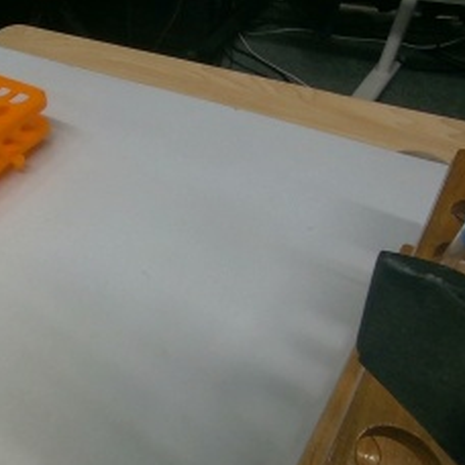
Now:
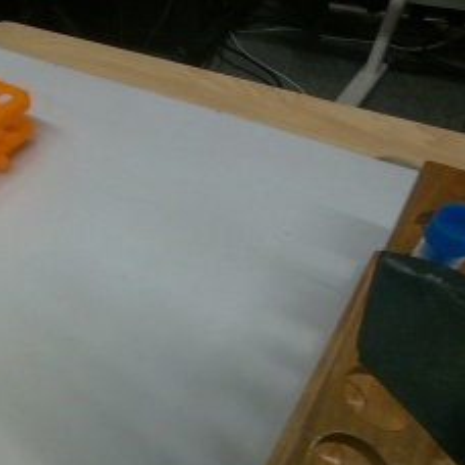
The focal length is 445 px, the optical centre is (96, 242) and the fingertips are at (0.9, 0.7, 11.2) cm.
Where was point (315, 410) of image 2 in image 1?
[356, 403]
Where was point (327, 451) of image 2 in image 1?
[362, 447]
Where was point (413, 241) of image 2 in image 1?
[453, 229]
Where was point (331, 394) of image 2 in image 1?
[373, 386]
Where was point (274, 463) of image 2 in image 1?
[308, 461]
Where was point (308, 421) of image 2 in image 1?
[350, 414]
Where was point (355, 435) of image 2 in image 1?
[402, 428]
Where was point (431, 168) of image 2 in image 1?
out of view
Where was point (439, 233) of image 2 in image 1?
out of view
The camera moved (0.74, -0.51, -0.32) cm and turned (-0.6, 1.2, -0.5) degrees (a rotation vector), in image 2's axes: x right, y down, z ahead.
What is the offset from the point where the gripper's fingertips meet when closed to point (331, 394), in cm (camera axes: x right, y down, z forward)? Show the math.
Match in image 1: (373, 386)
Lens distortion: small
With the camera's turn undone = (373, 386) rotated by (0.6, -1.2, 0.5) degrees = (358, 381)
Shift in x = 358 − 331 = 27 px
Pixels from centre = 358 − 96 = 262 px
Depth = (focal length × move right − pixels from centre × move ahead) / shift = (445 × 0.74 − 262 × (-0.32)) / 27 = (329.3 − (-83.84)) / 27 = 413.14 / 27 = 15.3 cm
Right of the camera = (x − centre x) × depth / focal length = (331 − 96) × 15.3 / 445 = 8.1 cm
Down from the camera = (y − centre y) × depth / focal length = (394 − 242) × 15.3 / 445 = 5.2 cm
From the fingertips = (right, down, depth) − fingertips = (8.1, 5.2, 15.3) − (0.9, 0.7, 11.2) = (7.2, 4.5, 4.1) cm
Is that point where the fingertips would close? no
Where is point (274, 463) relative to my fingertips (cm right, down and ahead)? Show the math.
Match in image 1: (308, 461)
Lens distortion: small
With the camera's turn undone = (308, 461) rotated by (0.6, -1.2, 0.5) degrees = (294, 455)
Shift in x = 294 − 274 = 20 px
Pixels from centre = 294 − 96 = 198 px
Depth = (focal length × move right − pixels from centre × move ahead) / shift = (445 × 0.74 − 198 × (-0.32)) / 20 = (329.3 − (-63.36)) / 20 = 392.66 / 20 = 19.6 cm
Right of the camera ≈ 7.9 cm
Down from the camera ≈ 9.9 cm
From the fingertips = (right, down, depth) − fingertips = (7.9, 9.9, 19.6) − (0.9, 0.7, 11.2) = (7.0, 9.2, 8.4) cm
Is that point where the fingertips would close? no
